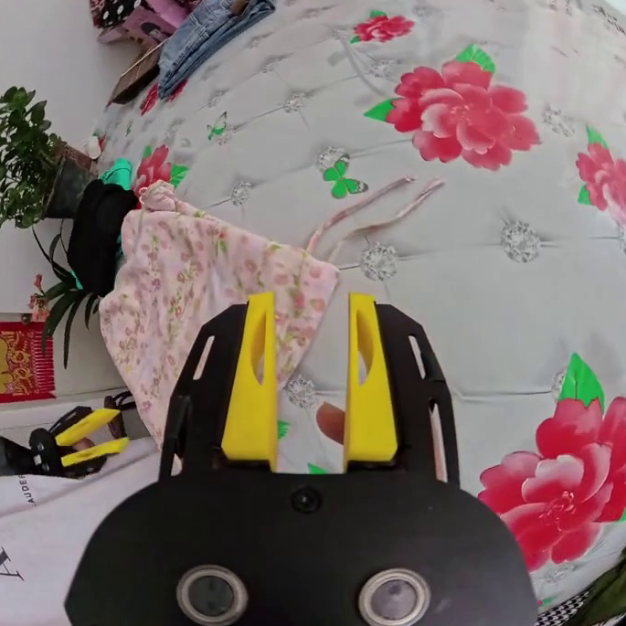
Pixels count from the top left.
For my depth test, please say which of the point at (177, 107) and the point at (403, 421) is the farther object.
Answer:
That's the point at (177, 107).
For my depth test, please say which of the point at (229, 91) and the point at (478, 314) is the farther object.
Answer:
That's the point at (229, 91).
For my depth test, please say which of the point at (513, 283) and the point at (181, 300) is the farther object.
Answer:
That's the point at (181, 300).
Where along the depth axis is the point at (314, 452), counting from the camera? Round it.
Answer:
It's about 24 cm away.
Not the pixel distance, the real one: how far is the point at (181, 300) from the point at (229, 91)? Round it.
Answer:
It's about 36 cm.
